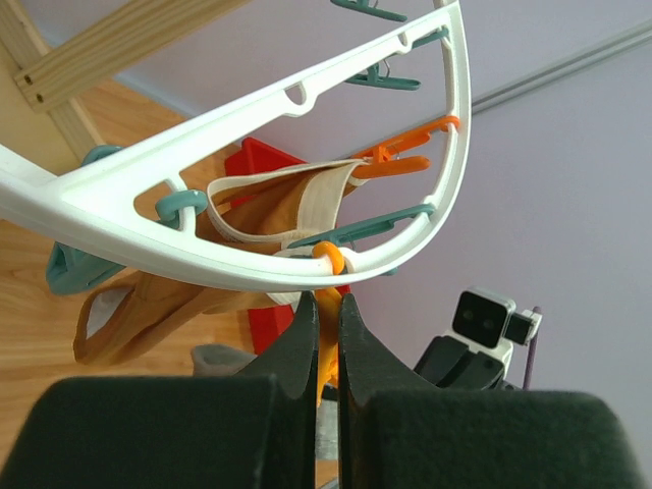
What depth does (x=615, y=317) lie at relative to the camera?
73.9 centimetres

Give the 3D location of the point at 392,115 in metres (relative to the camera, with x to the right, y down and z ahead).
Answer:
(0.137, -0.301, 0.907)

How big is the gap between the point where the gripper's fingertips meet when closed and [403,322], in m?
0.82

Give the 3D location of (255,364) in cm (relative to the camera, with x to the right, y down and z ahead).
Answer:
(-1.6, 2.4, 8.2)

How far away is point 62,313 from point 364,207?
2.366ft

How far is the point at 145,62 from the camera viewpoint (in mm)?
635

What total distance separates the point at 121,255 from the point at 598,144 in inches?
36.80

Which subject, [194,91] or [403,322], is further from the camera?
[403,322]

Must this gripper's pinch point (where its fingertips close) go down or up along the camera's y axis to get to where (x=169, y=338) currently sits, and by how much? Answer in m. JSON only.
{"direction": "down", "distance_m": 0.115}

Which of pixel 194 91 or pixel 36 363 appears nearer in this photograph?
pixel 36 363

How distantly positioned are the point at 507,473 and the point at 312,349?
0.07 metres

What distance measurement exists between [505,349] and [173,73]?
2.154 feet

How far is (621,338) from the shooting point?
73.1 cm

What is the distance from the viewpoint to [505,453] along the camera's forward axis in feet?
0.10

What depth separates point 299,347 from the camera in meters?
0.09

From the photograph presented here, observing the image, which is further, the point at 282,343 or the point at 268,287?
the point at 268,287

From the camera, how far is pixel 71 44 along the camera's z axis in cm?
44.5

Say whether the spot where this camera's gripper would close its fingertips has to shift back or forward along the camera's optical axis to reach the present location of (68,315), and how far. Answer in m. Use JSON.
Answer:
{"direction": "forward", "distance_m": 0.328}

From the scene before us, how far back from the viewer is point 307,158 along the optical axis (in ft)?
3.35

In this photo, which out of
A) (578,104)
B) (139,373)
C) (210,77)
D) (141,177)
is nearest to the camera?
(141,177)

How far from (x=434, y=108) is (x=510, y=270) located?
399mm

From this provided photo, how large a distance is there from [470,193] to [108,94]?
2.402 ft

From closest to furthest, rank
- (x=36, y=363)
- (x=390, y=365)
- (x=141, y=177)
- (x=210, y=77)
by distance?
(x=390, y=365)
(x=141, y=177)
(x=36, y=363)
(x=210, y=77)

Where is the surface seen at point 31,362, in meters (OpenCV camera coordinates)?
(-0.332, 0.126, 0.432)

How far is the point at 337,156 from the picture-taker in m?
1.04

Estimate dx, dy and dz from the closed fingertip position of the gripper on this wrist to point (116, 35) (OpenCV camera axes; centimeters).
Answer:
(-22.9, -24.6, 26.8)

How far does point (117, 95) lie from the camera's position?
627 millimetres
